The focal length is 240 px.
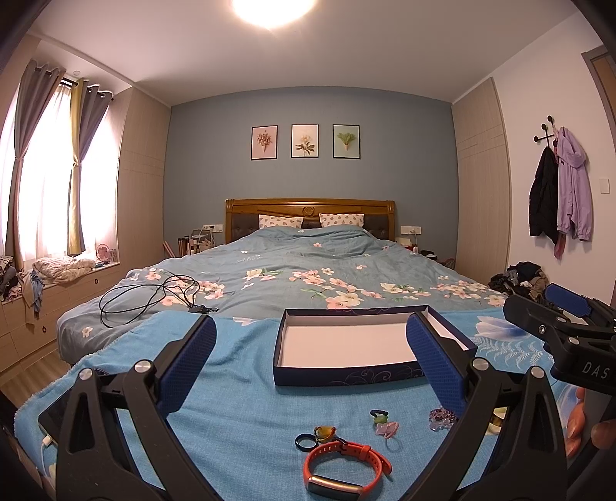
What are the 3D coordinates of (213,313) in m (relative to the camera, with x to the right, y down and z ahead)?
(-0.301, 0.201, 0.677)

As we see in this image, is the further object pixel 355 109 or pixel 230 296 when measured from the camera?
pixel 355 109

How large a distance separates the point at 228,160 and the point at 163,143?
0.99m

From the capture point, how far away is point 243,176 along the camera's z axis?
2.46 metres

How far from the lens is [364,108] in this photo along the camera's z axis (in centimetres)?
230.0

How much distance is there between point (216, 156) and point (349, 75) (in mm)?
1738

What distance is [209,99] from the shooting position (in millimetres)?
2342

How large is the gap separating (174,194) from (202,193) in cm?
41.9

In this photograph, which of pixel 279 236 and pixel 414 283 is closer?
pixel 414 283

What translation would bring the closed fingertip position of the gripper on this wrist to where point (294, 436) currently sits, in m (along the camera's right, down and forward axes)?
(-0.016, 0.152, 0.051)

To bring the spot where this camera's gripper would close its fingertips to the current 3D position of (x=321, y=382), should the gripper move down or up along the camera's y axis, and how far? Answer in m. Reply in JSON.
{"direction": "down", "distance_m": 0.133}

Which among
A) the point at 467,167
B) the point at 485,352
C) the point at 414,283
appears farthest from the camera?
the point at 467,167

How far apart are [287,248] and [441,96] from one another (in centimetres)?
261.1

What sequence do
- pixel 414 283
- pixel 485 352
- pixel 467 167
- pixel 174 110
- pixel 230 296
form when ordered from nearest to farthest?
pixel 485 352 → pixel 230 296 → pixel 414 283 → pixel 467 167 → pixel 174 110

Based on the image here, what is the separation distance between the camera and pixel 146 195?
7.220 feet

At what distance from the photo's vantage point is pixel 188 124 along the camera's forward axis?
2.39 meters

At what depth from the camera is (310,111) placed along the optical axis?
233.3cm

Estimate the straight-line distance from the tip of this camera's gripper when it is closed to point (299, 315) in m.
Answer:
0.33

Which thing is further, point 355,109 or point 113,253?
point 355,109

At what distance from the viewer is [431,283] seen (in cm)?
102.2

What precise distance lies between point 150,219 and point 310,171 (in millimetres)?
1931

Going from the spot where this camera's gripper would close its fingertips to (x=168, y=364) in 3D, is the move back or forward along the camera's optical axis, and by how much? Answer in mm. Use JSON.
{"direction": "back", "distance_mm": 65}

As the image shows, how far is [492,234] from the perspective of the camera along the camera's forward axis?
1785 mm

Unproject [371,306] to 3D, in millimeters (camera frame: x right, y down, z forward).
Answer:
(182, 174, 684)

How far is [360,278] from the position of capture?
3.529 feet

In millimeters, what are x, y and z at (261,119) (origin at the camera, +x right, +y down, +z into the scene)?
(-561, -1461, 2365)

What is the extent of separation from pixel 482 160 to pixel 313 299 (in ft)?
7.63
